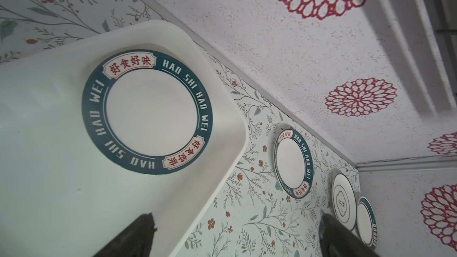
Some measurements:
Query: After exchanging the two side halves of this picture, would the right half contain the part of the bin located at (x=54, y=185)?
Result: Yes.
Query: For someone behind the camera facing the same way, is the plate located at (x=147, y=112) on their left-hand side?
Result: Yes.
